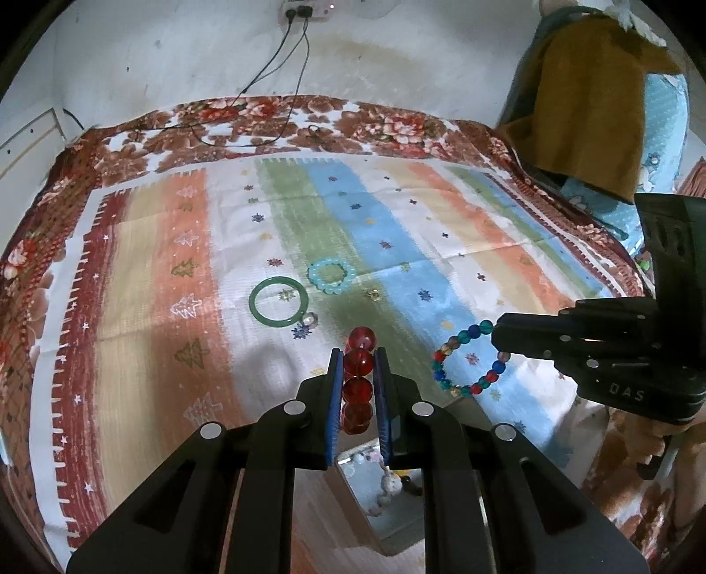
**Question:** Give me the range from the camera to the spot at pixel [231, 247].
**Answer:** Close to 0.373 meters.

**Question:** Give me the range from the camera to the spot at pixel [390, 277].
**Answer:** Close to 0.406 meters.

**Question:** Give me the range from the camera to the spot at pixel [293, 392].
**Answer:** Close to 0.260 meters.

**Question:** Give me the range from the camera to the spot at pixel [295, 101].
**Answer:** Close to 0.786 meters.

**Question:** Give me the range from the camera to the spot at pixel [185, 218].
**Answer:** Close to 0.389 meters.

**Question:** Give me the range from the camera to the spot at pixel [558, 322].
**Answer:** Close to 0.134 meters.

